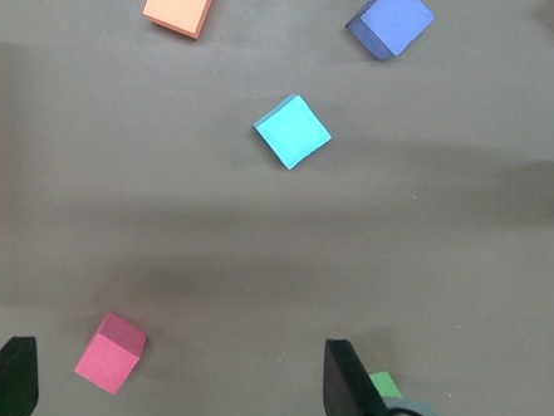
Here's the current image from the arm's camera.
Say the move that gets the fingers lined up with the blue block at <292, 130>. Measure in millimetres. right: 96 and up: 69
Question for the scene: gripper goes 200mm ahead in its facing direction — is the blue block at <292, 130> still beyond it? (Y/N) Y.
